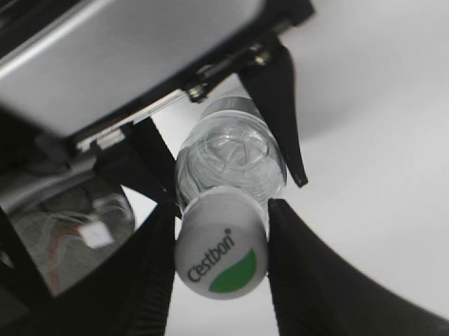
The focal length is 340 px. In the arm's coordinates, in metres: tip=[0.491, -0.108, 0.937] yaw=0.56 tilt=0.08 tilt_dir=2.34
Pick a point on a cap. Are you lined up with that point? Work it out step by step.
Cap: at (222, 253)
Going straight down, the gripper lands at: (222, 227)
Gap right in the image ≈ 0.001 m
Gap up in the image ≈ 0.001 m
Image right, in the arm's axes = (cos(yaw), sin(yaw)) = (cos(0.56), sin(0.56)) = (0.847, 0.531)
Image up, in the arm's axes = (-sin(yaw), cos(yaw)) = (-0.531, 0.847)
Move = gap right × image right + gap up × image up = 0.001 × (0.847, 0.531) + 0.001 × (-0.531, 0.847) = (0.000, 0.001) m
Goal = tip + move = (0.491, -0.108) + (0.000, 0.001) = (0.491, -0.107) m
Distance to move = √(0.000² + 0.001²) = 0.001 m
Lined up (within 0.02 m)? 0.001 < 0.02, so yes
